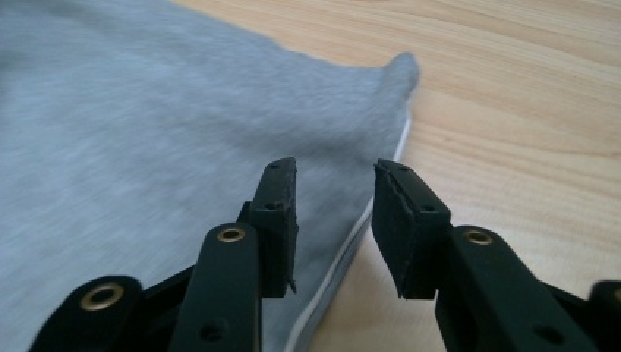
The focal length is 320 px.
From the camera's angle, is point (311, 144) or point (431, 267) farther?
point (311, 144)

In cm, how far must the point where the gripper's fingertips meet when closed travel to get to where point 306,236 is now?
1.8

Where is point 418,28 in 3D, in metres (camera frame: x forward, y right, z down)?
(0.178, 0.061, -0.083)

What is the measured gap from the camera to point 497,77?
0.162 meters

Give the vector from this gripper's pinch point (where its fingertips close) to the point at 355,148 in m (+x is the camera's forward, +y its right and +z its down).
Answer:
(0.018, 0.010, -0.018)

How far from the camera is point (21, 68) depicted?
16.5 cm

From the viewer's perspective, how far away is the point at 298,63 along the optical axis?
0.164 metres

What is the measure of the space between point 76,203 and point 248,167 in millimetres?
65

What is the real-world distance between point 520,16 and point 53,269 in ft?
0.818

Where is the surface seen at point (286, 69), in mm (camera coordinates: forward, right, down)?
(163, -12, -54)

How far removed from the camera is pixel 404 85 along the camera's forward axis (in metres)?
0.151

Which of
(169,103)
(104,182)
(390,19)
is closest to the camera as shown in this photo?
(104,182)

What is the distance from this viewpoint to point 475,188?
0.134 meters

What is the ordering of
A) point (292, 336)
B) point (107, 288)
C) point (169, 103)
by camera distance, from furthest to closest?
point (169, 103)
point (292, 336)
point (107, 288)

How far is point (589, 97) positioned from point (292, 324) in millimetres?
175

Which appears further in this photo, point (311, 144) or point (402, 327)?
point (311, 144)

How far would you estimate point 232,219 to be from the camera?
0.385 feet

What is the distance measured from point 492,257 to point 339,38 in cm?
14.7

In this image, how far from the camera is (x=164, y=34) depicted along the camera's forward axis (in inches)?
6.82

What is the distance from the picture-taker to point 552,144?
0.470 feet

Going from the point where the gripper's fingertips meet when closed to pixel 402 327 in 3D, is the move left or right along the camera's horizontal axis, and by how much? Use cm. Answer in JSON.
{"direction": "right", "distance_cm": 2.4}

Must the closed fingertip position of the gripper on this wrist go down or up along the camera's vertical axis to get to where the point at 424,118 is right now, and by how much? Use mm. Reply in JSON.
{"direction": "up", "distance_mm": 34}

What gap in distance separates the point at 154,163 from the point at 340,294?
3.73 inches

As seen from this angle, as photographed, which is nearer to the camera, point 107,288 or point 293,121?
point 107,288

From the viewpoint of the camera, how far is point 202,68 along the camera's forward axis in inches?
6.44

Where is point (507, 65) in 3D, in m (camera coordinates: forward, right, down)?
(0.165, 0.103, -0.058)

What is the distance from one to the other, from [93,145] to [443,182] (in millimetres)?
152
